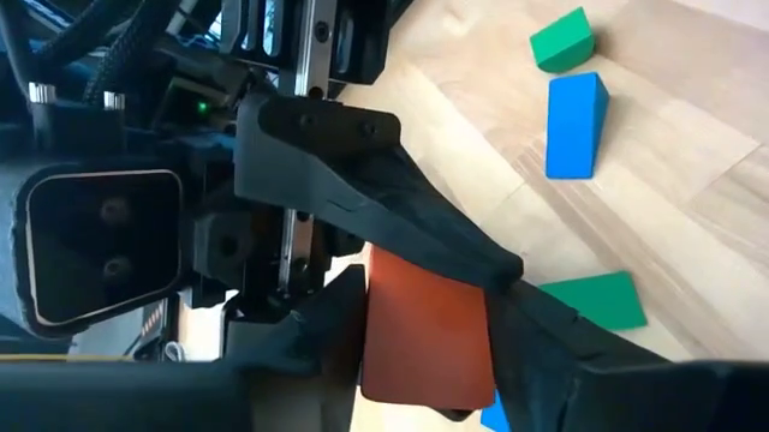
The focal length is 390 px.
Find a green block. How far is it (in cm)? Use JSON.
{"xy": [561, 42], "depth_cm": 26.4}
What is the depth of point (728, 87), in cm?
20.7
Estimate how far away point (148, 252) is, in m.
0.128
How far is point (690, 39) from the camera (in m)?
0.228
